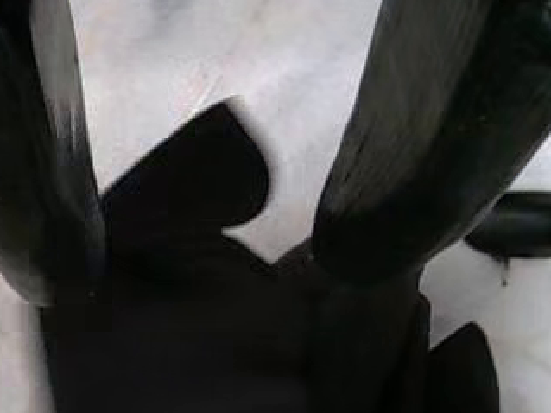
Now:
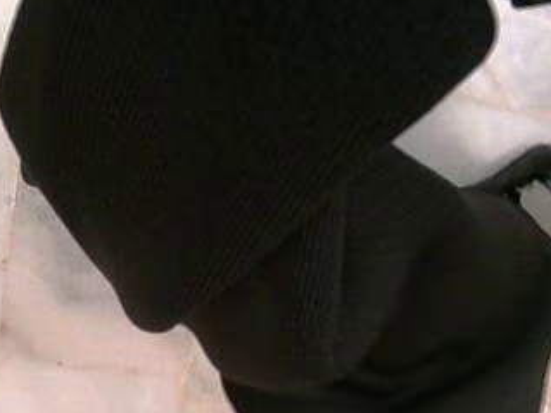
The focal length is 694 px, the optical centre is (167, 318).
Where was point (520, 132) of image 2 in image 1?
out of view
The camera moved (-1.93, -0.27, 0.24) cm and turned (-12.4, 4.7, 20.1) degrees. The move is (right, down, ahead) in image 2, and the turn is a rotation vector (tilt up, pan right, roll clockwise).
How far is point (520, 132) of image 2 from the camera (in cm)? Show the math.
Match in image 1: out of view, so can't triangulate
Depth ≈ 74.8 cm
